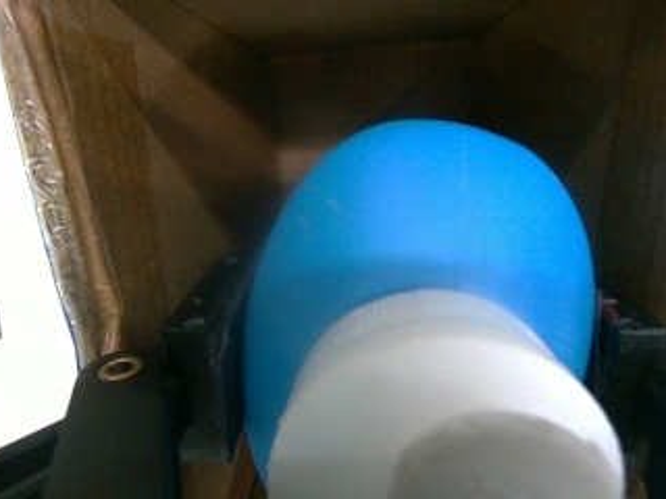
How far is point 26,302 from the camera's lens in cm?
28.6

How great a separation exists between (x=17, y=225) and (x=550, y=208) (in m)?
0.298

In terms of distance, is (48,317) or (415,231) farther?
(48,317)

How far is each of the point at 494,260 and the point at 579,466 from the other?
0.031m

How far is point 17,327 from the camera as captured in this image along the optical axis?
29.2 cm

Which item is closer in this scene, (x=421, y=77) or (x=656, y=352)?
(x=656, y=352)

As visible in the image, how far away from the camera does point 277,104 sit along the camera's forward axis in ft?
0.762

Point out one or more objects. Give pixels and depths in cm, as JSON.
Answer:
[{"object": "white cap", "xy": [446, 406], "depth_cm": 4.6}, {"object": "blue bottle", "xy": [423, 229], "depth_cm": 6.8}]

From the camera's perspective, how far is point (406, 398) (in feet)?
0.156

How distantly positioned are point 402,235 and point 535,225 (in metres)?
0.022

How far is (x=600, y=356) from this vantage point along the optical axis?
7.8 cm

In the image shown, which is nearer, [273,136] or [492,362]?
[492,362]

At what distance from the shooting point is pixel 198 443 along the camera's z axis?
0.076 metres

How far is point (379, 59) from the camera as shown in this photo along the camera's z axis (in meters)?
0.223

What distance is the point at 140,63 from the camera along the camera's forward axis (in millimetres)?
86

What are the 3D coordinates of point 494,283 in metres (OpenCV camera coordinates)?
(0.025, 0.005, 0.068)

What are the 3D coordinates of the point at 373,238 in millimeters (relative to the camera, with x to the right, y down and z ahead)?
(6, -2, 68)

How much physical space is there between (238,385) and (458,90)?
0.195 meters
